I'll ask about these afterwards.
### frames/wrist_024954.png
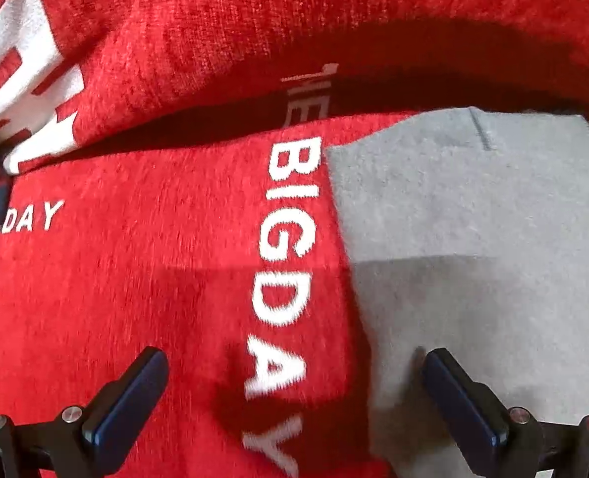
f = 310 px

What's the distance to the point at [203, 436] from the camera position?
The depth is 5.3 in.
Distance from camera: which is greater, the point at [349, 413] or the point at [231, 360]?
The point at [231, 360], by depth.
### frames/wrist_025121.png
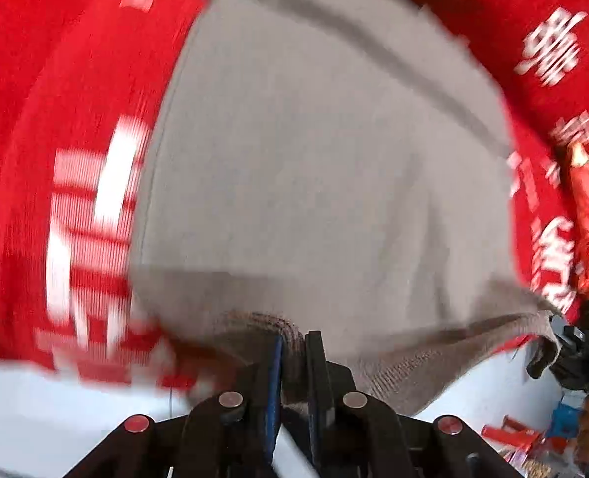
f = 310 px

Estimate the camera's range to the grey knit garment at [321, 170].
I'd say 6.9 in.
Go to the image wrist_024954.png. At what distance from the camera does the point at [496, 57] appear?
Looks like 4.7 in.
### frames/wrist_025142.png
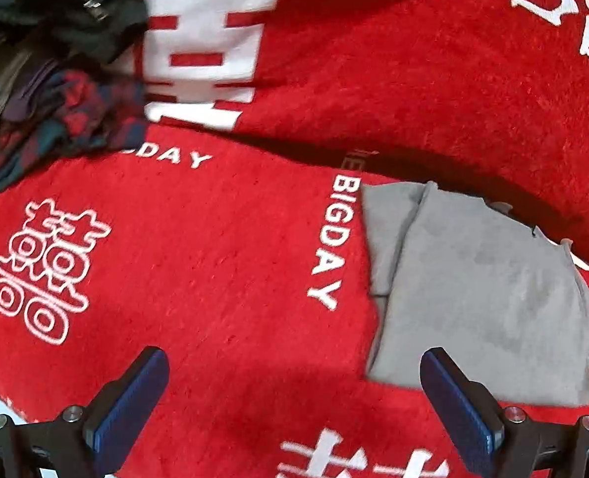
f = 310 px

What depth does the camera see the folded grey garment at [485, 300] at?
13.1 in, roughly.
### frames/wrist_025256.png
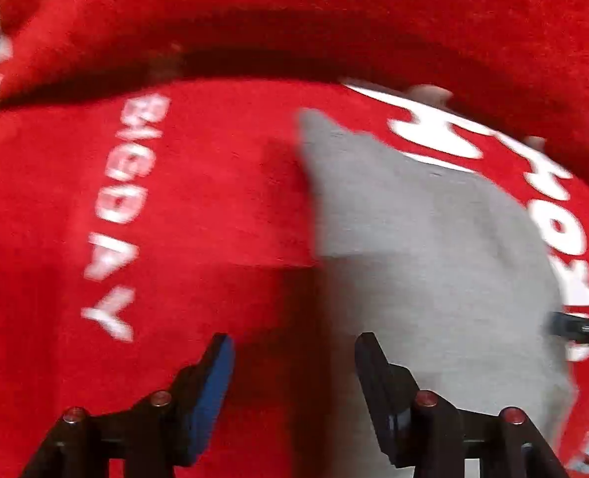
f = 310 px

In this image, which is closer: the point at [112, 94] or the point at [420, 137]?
That's the point at [112, 94].
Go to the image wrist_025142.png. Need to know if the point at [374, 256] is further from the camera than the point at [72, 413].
Yes.
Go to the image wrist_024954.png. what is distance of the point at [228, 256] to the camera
Looks like 6.6 in.
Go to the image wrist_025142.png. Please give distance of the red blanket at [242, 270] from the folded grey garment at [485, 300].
Best guess: 12.1 in.
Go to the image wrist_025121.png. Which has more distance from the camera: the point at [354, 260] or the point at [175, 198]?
I'd go with the point at [354, 260].
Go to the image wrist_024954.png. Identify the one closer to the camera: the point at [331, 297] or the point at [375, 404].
The point at [375, 404].
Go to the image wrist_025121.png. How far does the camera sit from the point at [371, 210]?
7.4 in or so.
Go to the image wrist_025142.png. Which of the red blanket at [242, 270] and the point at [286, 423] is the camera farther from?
The red blanket at [242, 270] is more distant.
